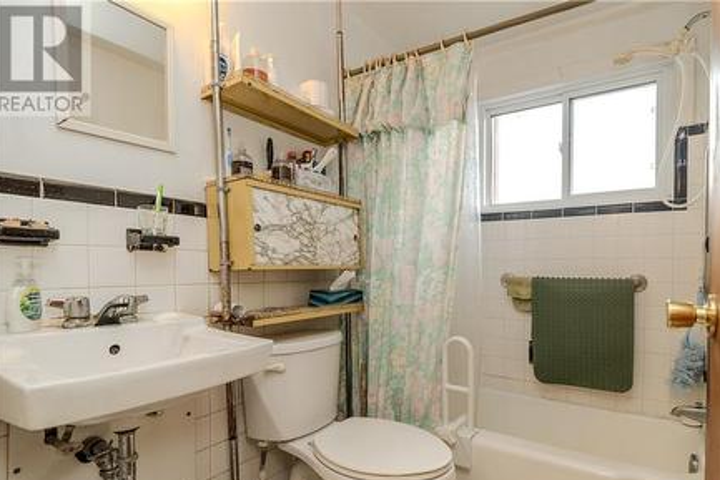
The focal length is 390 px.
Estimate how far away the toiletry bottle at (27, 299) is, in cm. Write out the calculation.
Edges: (24, 257), (24, 332)
Physical span ~ 17.4 cm
Span in pixels = 332 - 257 = 75 px
Distance = focal length * physical span / span in pixels = 390 * 17.4 / 75 = 90.5 cm
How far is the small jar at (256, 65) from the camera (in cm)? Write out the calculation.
Edges: (255, 48), (255, 78)
Physical span ~ 10.4 cm
Span in pixels = 78 - 48 = 30 px
Distance = focal length * physical span / span in pixels = 390 * 10.4 / 30 = 135.2 cm
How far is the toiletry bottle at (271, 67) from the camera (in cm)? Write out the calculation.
Edges: (269, 53), (274, 85)
Physical span ~ 11.6 cm
Span in pixels = sqrt((274 - 269)**2 + (85 - 53)**2) = 32 px
Distance = focal length * physical span / span in pixels = 390 * 11.6 / 32 = 141.4 cm
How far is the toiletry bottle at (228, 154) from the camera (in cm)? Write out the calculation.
Edges: (228, 126), (228, 176)
Physical span ~ 17.2 cm
Span in pixels = 176 - 126 = 50 px
Distance = focal length * physical span / span in pixels = 390 * 17.2 / 50 = 134.2 cm
